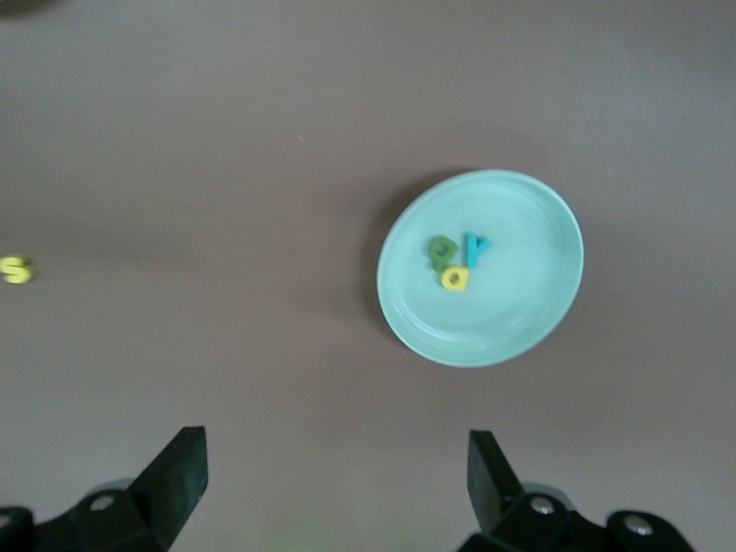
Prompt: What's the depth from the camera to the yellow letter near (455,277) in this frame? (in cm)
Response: Seen from the camera, the yellow letter near (455,277) lies at a depth of 44.0 centimetres.

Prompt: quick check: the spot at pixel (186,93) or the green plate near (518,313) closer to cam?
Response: In this photo, of the spot at pixel (186,93) and the green plate near (518,313), the one closer to the camera is the spot at pixel (186,93).

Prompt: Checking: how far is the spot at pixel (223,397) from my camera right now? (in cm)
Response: The spot at pixel (223,397) appears at a camera distance of 47.8 centimetres.

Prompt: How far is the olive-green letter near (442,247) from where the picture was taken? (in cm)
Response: Looking through the camera, the olive-green letter near (442,247) is about 42.9 centimetres away.

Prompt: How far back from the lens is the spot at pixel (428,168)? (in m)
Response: The range from the camera to the spot at pixel (428,168) is 0.402 metres.

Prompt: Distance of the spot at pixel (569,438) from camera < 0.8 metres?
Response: Yep.

